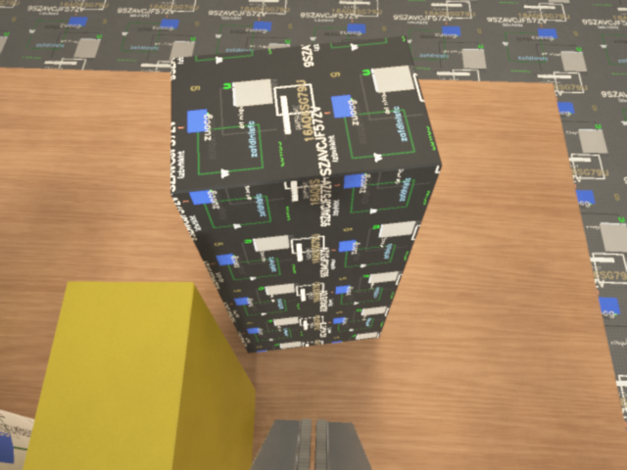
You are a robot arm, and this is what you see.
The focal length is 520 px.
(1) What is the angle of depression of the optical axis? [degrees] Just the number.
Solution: 63
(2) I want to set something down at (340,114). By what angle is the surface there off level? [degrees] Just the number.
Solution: 0
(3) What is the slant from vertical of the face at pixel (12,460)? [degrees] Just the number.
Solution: 0
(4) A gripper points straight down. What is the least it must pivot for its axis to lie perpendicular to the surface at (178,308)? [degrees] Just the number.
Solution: 0
